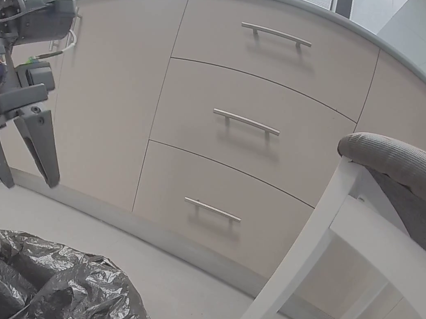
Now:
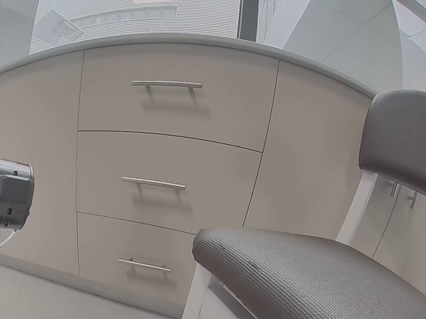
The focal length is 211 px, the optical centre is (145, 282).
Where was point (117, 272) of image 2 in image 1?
[177, 214]
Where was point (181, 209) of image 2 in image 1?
[267, 157]
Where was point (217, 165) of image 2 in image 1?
[313, 123]
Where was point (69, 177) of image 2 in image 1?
[150, 101]
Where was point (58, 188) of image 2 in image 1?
[133, 112]
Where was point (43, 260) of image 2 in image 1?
[94, 189]
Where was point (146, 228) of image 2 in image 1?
[224, 170]
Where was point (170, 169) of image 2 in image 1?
[265, 113]
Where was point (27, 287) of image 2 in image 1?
[67, 218]
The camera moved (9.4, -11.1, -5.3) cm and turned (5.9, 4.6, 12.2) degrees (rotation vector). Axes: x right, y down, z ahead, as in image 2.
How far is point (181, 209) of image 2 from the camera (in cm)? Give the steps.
Match in image 1: (267, 157)
Lens distortion: too large to triangulate
Depth by eye: about 49.6 cm
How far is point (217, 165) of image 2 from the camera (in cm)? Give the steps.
Match in image 1: (313, 123)
Lens distortion: too large to triangulate
Depth by eye: about 41.8 cm
